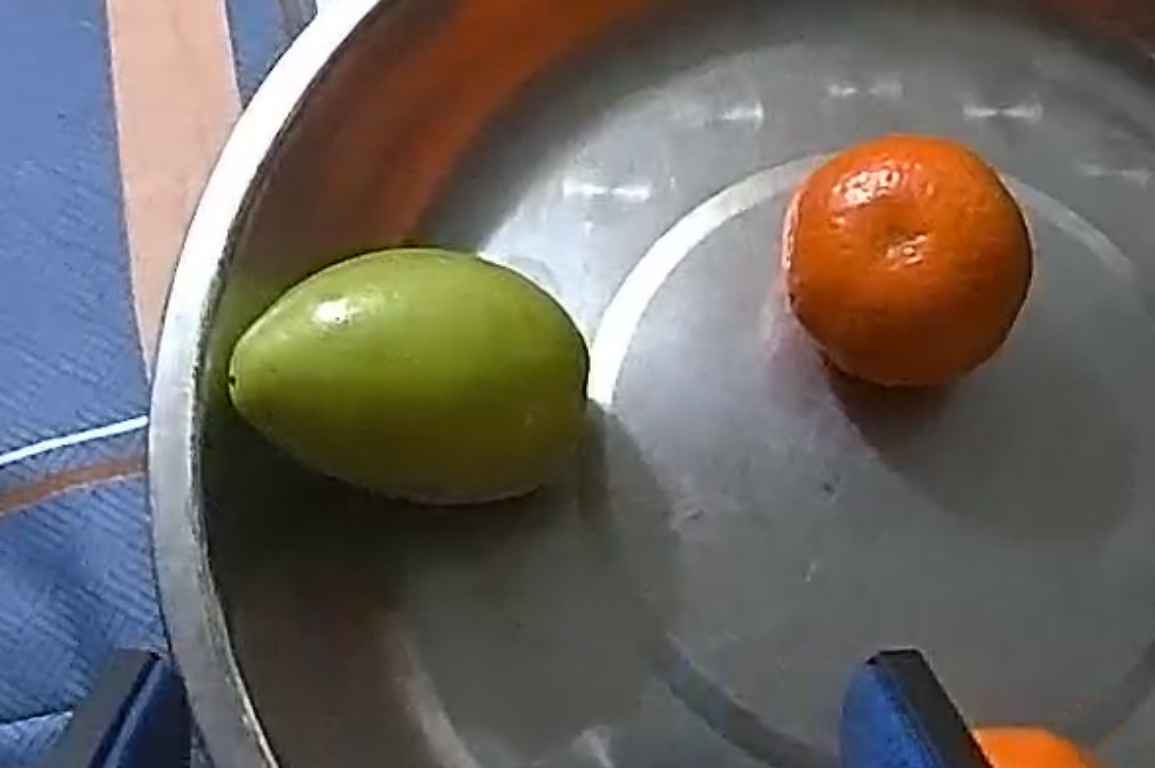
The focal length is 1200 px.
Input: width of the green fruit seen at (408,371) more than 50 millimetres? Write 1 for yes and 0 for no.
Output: 0
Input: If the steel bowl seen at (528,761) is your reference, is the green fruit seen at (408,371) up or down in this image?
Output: Up.
